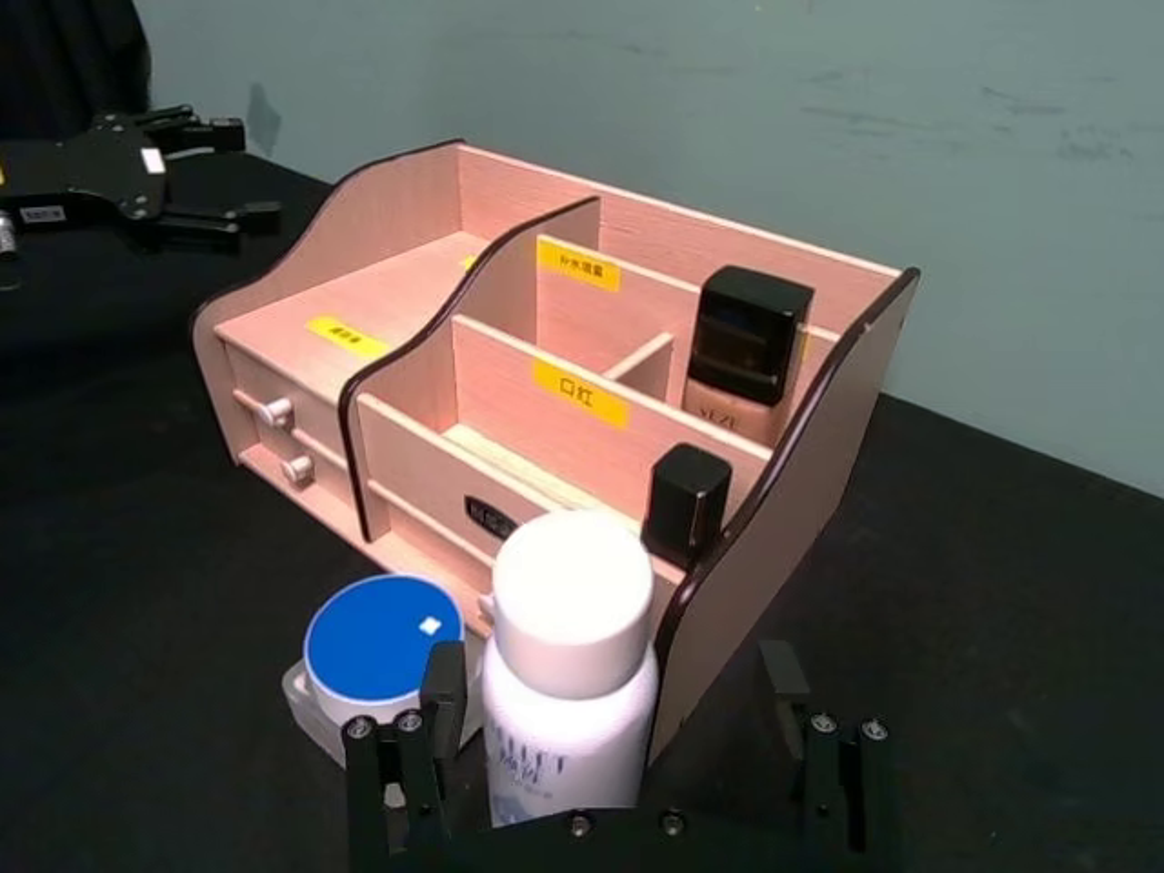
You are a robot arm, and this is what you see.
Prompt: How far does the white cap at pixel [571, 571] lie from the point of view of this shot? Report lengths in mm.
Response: 155 mm

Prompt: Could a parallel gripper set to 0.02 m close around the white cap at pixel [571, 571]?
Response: No

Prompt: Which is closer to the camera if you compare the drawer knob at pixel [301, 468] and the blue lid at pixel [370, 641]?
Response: The blue lid

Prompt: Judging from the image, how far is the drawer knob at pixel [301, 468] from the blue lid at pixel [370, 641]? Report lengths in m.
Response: 0.144 m

